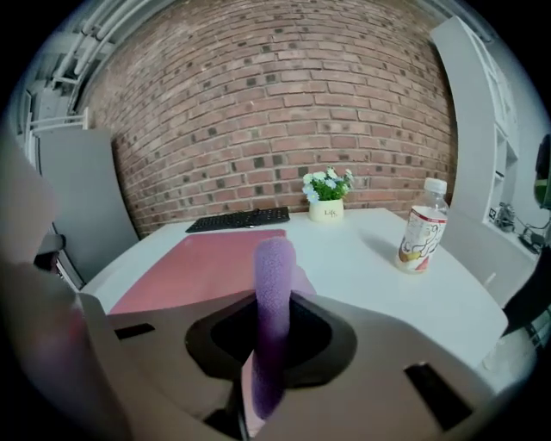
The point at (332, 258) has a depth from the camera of 27.2cm.
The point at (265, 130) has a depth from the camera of 45.0cm.
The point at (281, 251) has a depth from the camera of 9.5cm.
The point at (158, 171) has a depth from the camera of 53.8cm.
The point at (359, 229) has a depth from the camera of 36.5cm.
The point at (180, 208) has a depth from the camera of 62.2cm.
